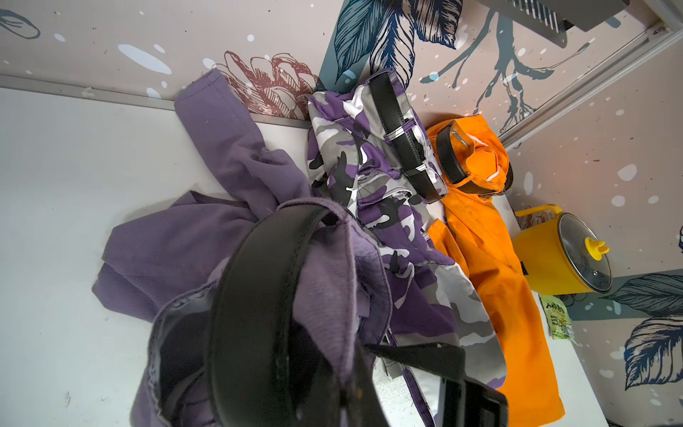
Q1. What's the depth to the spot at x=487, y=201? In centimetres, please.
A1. The depth is 64.5cm.

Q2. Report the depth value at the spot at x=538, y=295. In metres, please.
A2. Looks like 0.603m.

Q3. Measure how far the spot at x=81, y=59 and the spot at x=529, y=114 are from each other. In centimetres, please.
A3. That's roughly 101.1cm.

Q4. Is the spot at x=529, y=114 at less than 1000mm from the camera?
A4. Yep.

